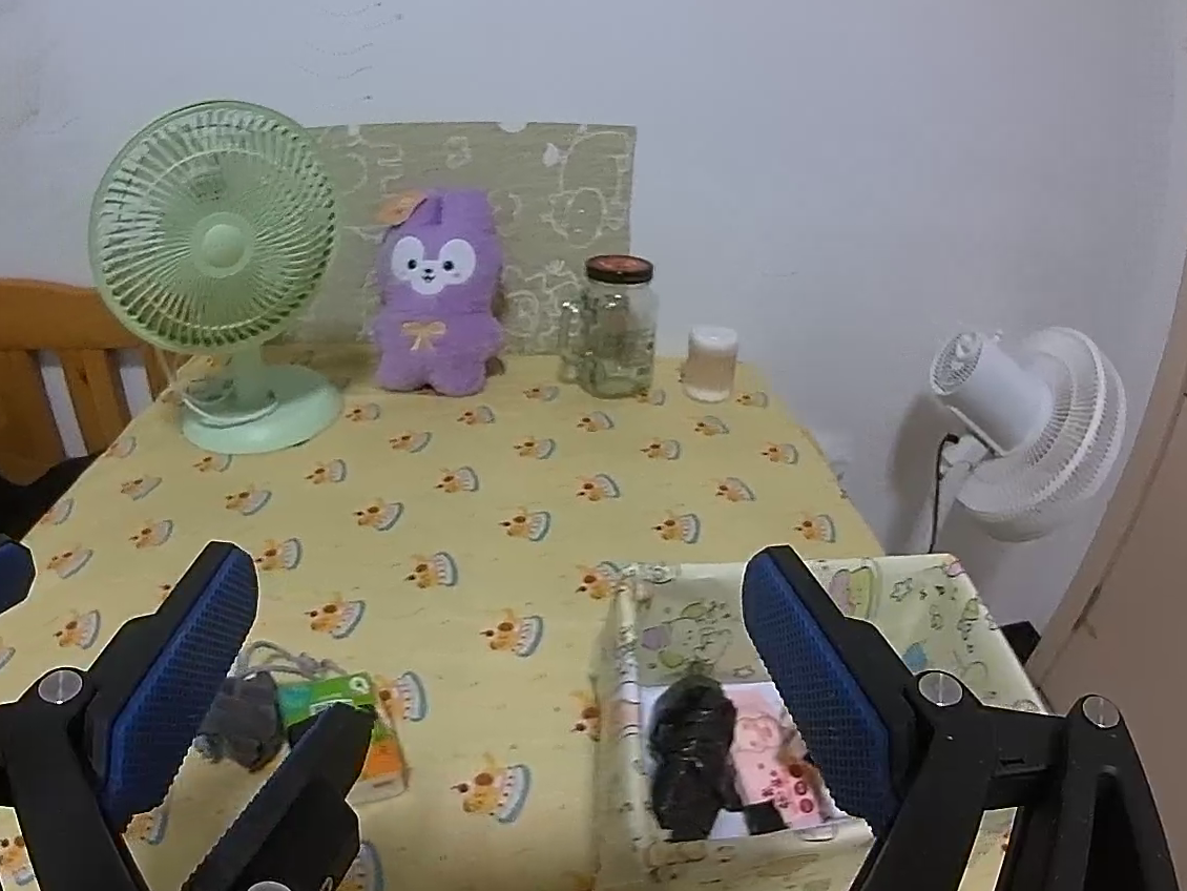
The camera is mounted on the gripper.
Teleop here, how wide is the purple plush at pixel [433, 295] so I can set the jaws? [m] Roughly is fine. 0.13 meters
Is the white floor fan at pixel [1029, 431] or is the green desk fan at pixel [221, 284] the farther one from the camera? the white floor fan
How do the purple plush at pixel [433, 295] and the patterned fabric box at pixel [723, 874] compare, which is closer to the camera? the patterned fabric box
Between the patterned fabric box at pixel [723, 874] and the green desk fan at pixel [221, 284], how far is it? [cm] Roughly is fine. 49 centimeters
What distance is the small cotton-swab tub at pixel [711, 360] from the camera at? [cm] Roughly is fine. 66 centimeters
